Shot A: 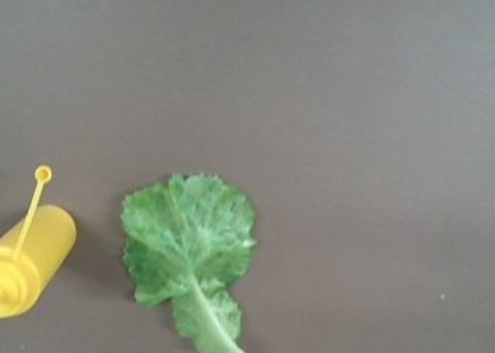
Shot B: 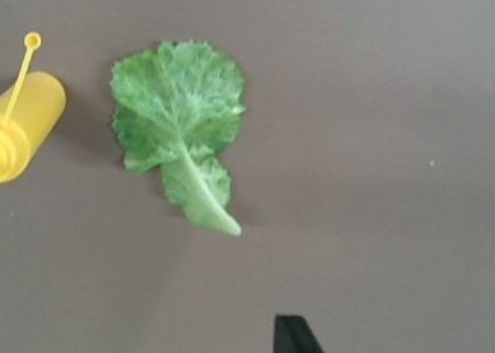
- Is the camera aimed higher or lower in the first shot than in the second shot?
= higher
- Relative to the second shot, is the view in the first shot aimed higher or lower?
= higher
